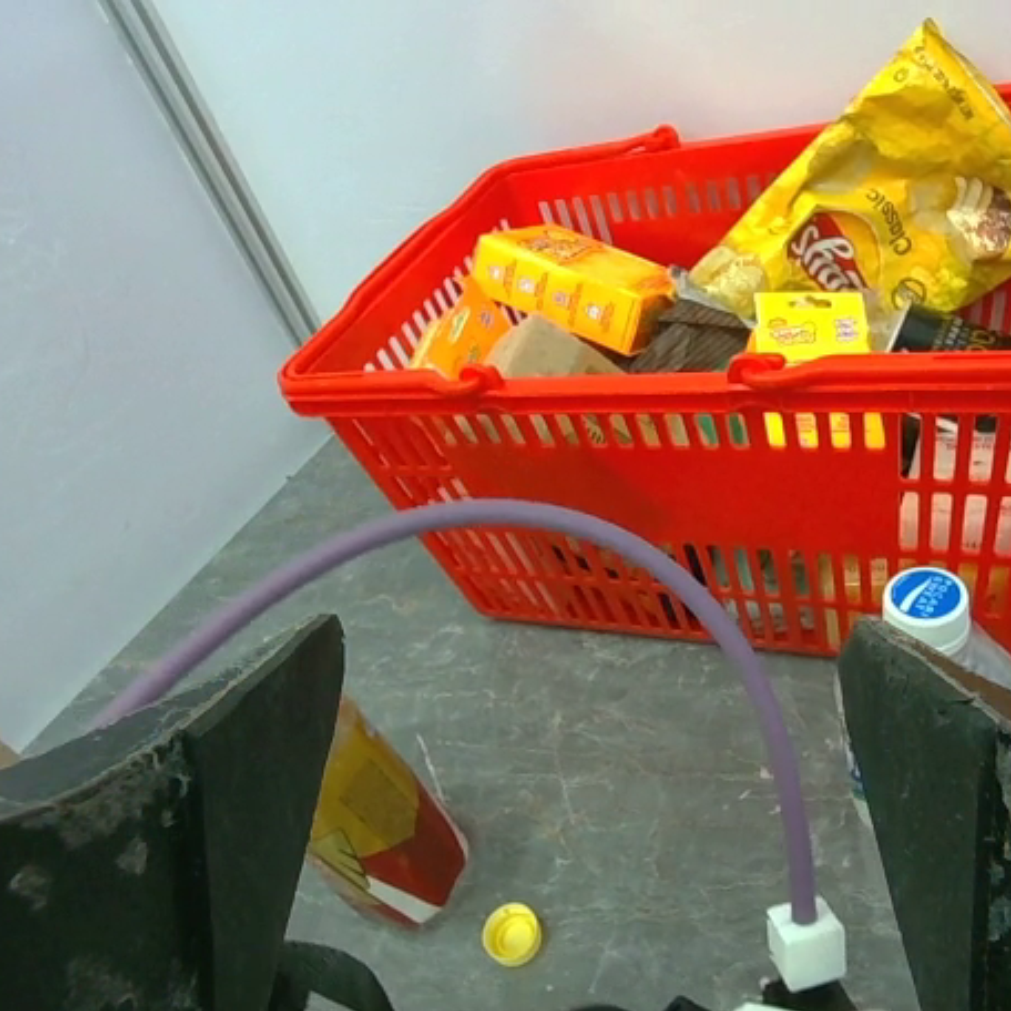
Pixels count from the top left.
To grab the white cap seen at [927, 599], should the gripper move toward the right or left side of the image? Answer: right
First claim: the white cap seen at [927, 599] is not nearer the camera than the yellow cap seen at [513, 930]. Second claim: the yellow cap seen at [513, 930] is not nearer the camera than the white cap seen at [927, 599]. Which is accurate, the second claim or the first claim? Answer: the second claim
Suppose one were moved onto the camera's line of sight to the other, both keeping their distances. Which of the yellow cap seen at [513, 930] or the white cap seen at [927, 599] would do the blocking? Answer: the white cap
If the robot visits the white cap seen at [927, 599] first and then the yellow cap seen at [513, 930], which way does it travel between them, left or right? Answer: left
